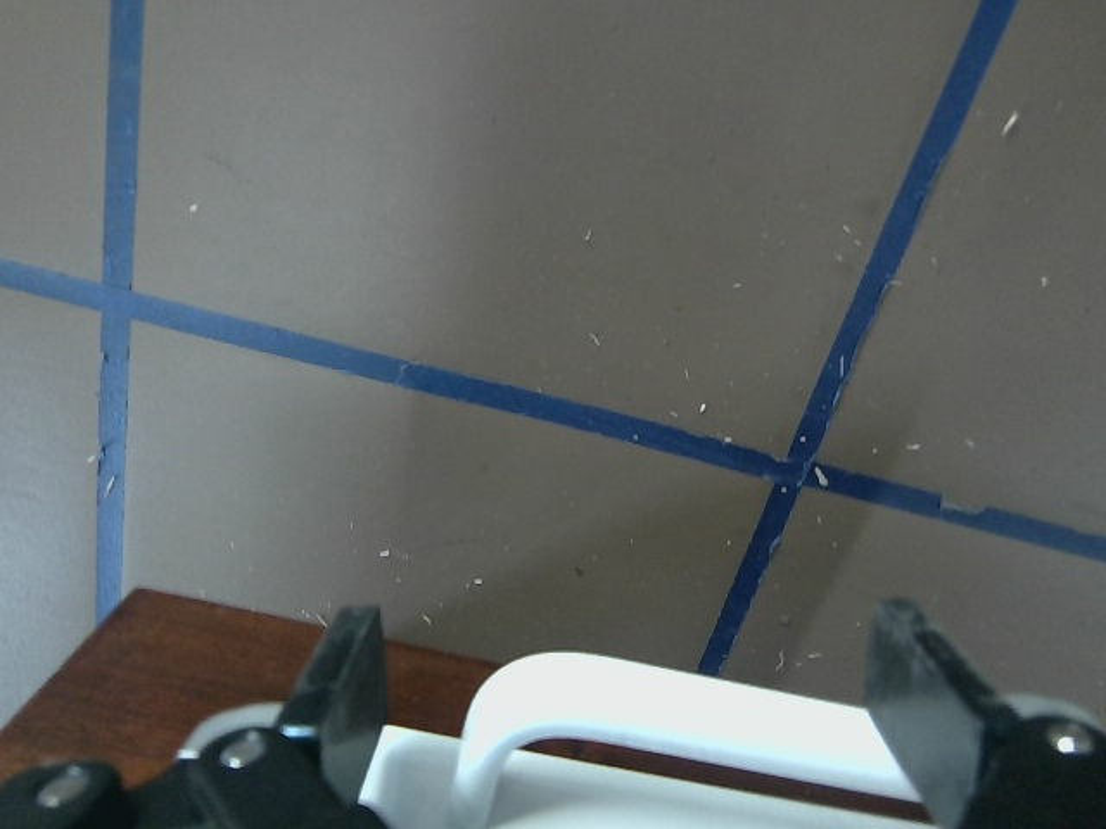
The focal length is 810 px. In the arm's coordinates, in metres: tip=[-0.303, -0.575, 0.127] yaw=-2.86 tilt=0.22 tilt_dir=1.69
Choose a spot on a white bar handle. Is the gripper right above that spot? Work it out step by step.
White bar handle: at (546, 695)
Where the gripper would land: (620, 376)
Error right in the image ≈ -0.016 m
Error up in the image ≈ -0.022 m
Image right, in the arm's axes = (cos(yaw), sin(yaw)) = (cos(-2.86), sin(-2.86)) = (-0.961, -0.278)
Image up, in the arm's axes = (-sin(yaw), cos(yaw)) = (0.278, -0.961)
Move = error right × image right + error up × image up = -0.016 × (-0.961, -0.278) + (-0.022) × (0.278, -0.961) = (0.009, 0.026) m
New position = tip + move = (-0.303, -0.575) + (0.009, 0.026) = (-0.294, -0.549) m
Distance to move = √(0.009² + 0.026²) = 0.028 m
Lined up (within 0.02 m)? 0.028 ≥ 0.02, so no
